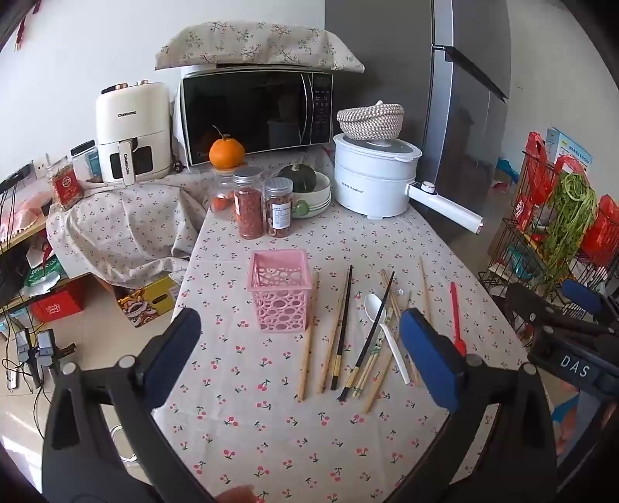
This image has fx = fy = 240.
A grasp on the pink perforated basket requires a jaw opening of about 2.8 inches.
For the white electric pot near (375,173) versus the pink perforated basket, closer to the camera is the pink perforated basket.
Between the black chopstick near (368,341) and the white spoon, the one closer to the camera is the black chopstick.
